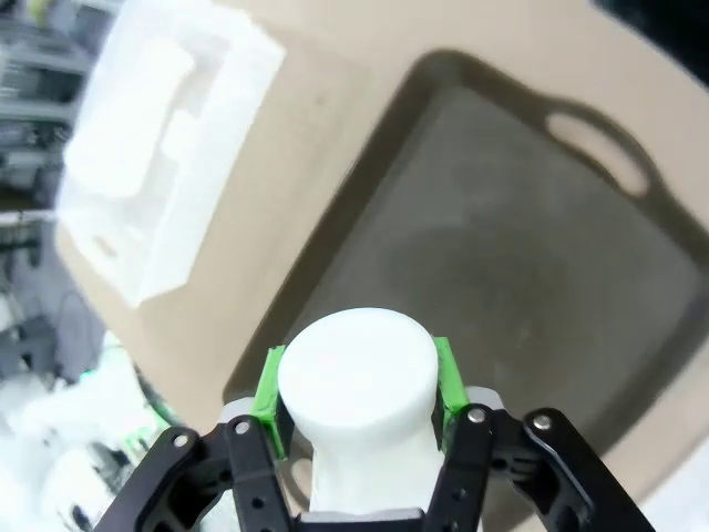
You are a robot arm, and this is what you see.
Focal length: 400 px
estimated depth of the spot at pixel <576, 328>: 26.1 cm
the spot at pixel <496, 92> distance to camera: 25.3 cm
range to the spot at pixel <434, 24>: 27.1 cm
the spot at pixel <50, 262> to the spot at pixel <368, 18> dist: 266.8 cm
